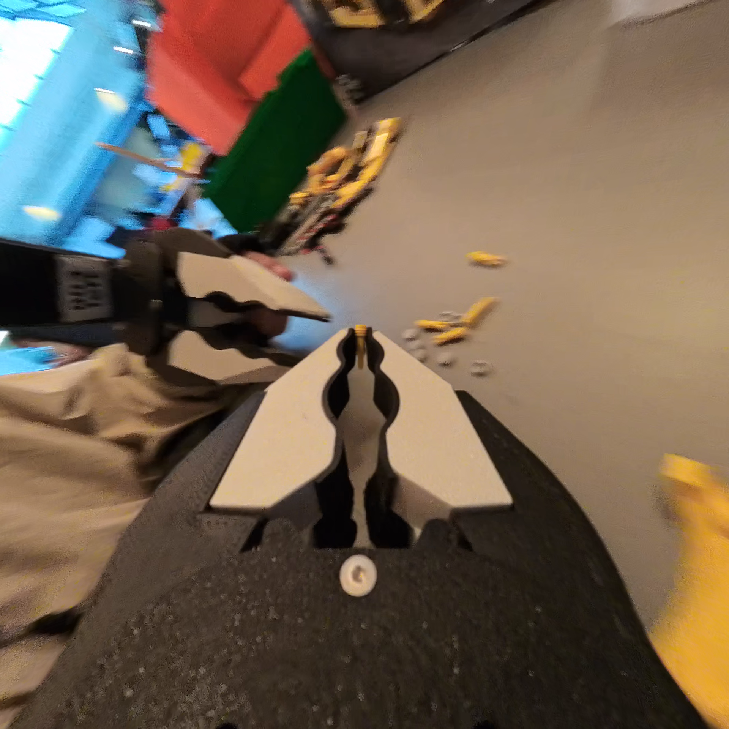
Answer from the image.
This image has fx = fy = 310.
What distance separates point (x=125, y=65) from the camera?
It's roughly 449.4cm from the lens.

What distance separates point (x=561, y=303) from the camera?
It's roughly 15.3cm from the lens.

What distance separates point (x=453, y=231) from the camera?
It's roughly 22.9cm from the lens.

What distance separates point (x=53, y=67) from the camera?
It's roughly 417.7cm from the lens.

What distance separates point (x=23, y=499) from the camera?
It's roughly 27.8cm from the lens.

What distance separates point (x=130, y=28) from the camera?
It's roughly 440.9cm from the lens.

